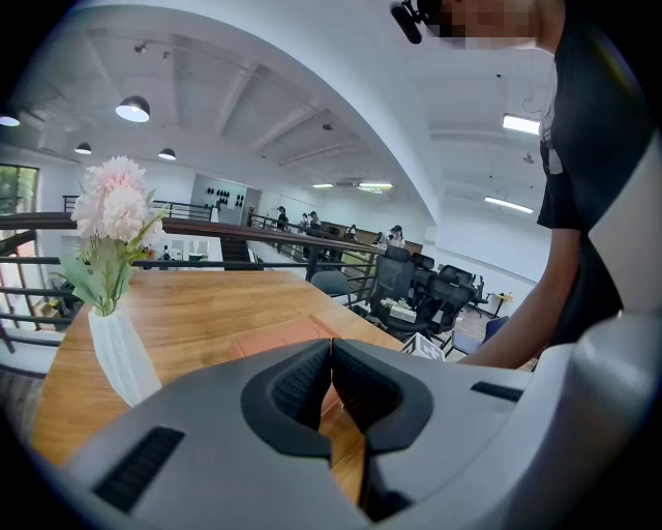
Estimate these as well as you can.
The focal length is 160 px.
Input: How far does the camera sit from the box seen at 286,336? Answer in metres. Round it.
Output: Around 0.36 m
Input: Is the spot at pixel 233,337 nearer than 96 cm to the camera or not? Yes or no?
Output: Yes
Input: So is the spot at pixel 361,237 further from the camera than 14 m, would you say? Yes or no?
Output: No
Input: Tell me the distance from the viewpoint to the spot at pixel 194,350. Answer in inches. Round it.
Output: Around 12 in
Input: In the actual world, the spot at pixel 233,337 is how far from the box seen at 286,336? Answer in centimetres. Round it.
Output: Around 18 cm
